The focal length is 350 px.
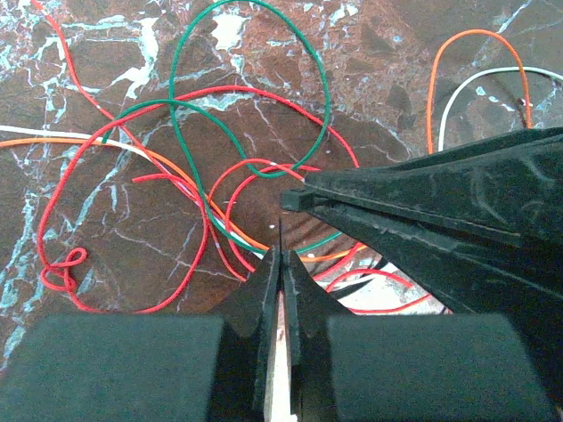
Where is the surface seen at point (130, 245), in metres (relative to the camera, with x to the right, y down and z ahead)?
(-0.068, 0.015, 0.157)

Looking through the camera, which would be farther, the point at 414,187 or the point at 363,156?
the point at 363,156

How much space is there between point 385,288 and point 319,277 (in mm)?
36

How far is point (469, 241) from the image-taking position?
75mm

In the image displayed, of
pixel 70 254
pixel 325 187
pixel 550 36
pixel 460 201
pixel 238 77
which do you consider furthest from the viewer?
pixel 550 36

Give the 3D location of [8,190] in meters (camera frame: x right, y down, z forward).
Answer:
(-0.118, -0.009, 0.150)

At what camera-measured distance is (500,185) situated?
0.218 feet

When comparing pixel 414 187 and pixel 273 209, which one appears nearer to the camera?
pixel 414 187

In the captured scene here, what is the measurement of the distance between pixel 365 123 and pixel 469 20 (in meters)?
0.096

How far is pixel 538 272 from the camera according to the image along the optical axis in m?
0.062

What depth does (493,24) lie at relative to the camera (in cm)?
20.8

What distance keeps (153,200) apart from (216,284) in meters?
0.048

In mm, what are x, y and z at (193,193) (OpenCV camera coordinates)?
(-41, -8, 164)

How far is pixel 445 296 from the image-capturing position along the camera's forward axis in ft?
0.256

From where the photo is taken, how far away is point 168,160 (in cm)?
16.4

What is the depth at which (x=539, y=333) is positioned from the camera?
0.200 ft

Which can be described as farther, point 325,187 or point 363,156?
point 363,156

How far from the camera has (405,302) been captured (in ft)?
0.590

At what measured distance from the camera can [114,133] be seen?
16.0 cm

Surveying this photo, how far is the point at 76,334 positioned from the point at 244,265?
13.5cm

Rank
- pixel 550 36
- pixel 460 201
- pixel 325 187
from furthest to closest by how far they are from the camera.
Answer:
pixel 550 36 > pixel 325 187 > pixel 460 201

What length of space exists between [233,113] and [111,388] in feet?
0.515

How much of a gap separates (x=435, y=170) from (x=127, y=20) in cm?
16.2
